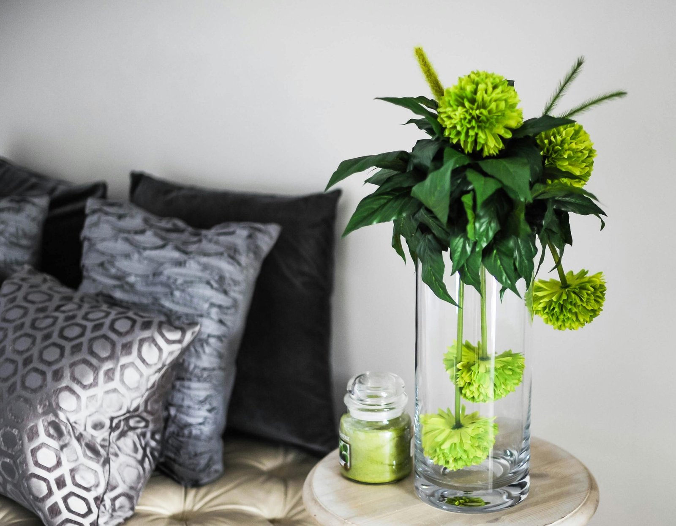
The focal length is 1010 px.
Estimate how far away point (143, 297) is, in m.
1.538
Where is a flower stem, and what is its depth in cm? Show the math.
Location: (458, 352)
Edge pixels: (457, 427), (458, 276)
Size in pixels = √((458 - 457)² + (427 - 276)²) = 151 px
Physical size ≈ 17.3 cm
Depth = focal length · physical size / size in pixels = 1010 · 17.3 / 151 = 115.7 cm
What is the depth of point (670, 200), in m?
1.373
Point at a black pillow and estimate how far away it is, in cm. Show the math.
Location: (276, 308)
Edge pixels: (239, 194), (318, 453)
Size in pixels = √((318 - 239)² + (453 - 194)²) = 271 px
Physical size ≈ 44.1 cm
Depth = focal length · physical size / size in pixels = 1010 · 44.1 / 271 = 164.4 cm
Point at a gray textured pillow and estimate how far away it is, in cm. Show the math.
Location: (183, 296)
Edge pixels: (157, 217), (222, 472)
Size in pixels = √((222 - 157)² + (472 - 217)²) = 263 px
Physical size ≈ 39.8 cm
Depth = focal length · physical size / size in pixels = 1010 · 39.8 / 263 = 152.8 cm
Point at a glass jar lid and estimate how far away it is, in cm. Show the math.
Location: (376, 396)
Edge pixels: (344, 396), (407, 396)
Size in pixels = 407 - 344 = 63 px
Physical size ≈ 7.8 cm
Depth = focal length · physical size / size in pixels = 1010 · 7.8 / 63 = 125.0 cm
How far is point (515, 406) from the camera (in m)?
1.178
